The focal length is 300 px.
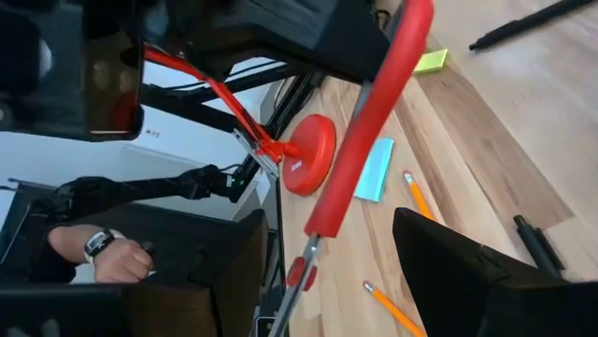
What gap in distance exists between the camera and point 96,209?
2.114 feet

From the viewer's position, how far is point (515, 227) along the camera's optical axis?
22.7 centimetres

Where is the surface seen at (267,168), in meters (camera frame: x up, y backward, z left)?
(0.001, -0.685, 0.084)

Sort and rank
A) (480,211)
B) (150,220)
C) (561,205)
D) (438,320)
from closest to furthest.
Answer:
1. (438,320)
2. (561,205)
3. (480,211)
4. (150,220)

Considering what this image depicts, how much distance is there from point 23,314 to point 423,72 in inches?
15.19

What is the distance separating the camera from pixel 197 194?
2.739ft

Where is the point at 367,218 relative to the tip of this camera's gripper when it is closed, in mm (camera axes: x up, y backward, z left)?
(-43, -267, -67)

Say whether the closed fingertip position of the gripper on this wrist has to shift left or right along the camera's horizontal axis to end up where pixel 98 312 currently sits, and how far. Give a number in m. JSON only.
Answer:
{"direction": "left", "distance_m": 0.034}

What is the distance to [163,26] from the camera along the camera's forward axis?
0.335 feet

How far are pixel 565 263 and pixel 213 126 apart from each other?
25.16 inches

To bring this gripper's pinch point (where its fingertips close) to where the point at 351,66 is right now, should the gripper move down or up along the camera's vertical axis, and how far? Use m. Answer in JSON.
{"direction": "up", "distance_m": 0.050}

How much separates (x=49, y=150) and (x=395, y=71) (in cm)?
316.9

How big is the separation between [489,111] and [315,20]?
24.2 centimetres

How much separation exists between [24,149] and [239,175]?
2.532 meters

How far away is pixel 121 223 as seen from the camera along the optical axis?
200.8 centimetres

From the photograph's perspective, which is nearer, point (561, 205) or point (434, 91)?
point (561, 205)

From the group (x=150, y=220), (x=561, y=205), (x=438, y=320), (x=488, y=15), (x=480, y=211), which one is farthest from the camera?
(x=150, y=220)

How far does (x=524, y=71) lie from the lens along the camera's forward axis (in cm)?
25.2

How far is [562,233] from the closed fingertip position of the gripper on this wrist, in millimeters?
188

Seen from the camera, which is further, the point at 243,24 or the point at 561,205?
the point at 561,205

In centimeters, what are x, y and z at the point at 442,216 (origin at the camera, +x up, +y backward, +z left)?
(-4.5, -28.5, -13.0)

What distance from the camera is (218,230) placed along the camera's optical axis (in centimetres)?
230.6

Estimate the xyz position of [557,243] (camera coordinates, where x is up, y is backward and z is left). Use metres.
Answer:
(-0.051, -0.202, -0.170)

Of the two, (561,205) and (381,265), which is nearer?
(561,205)

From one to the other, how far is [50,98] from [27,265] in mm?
595

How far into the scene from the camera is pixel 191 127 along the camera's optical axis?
292.9 centimetres

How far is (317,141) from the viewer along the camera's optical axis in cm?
49.8
